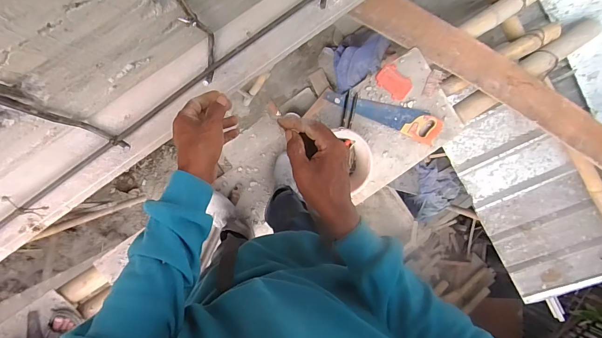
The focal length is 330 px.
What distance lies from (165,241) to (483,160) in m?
1.762

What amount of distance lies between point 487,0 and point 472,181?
2.897 feet

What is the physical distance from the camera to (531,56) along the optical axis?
4.352 feet

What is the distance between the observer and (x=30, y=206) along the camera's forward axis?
0.484 metres

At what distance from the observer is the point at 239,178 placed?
128.9cm

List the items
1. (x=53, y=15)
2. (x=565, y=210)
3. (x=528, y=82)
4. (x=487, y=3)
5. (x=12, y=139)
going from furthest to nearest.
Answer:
(x=565, y=210)
(x=487, y=3)
(x=528, y=82)
(x=12, y=139)
(x=53, y=15)

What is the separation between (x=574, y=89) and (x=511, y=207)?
0.664m

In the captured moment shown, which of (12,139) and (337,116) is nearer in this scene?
(12,139)

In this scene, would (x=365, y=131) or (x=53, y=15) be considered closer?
(x=53, y=15)

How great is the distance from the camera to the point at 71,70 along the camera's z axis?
336 mm

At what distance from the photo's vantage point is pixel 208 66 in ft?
1.624

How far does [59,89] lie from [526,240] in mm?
2203

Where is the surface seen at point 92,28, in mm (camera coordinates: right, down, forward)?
(-185, -125, 297)

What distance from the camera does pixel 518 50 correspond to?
4.229ft

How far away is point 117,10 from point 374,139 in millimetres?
1106

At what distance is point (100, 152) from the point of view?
19.42 inches

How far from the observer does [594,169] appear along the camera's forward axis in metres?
1.468

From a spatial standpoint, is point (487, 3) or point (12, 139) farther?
point (487, 3)

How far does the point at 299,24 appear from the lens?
1.731 ft

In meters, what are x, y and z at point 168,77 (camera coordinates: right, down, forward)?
(-0.194, -0.134, 0.490)

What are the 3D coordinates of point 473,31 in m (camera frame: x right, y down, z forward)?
(0.654, -0.521, 1.268)

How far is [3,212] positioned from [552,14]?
6.027 feet

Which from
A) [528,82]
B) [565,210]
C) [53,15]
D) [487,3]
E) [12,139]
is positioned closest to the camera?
[53,15]
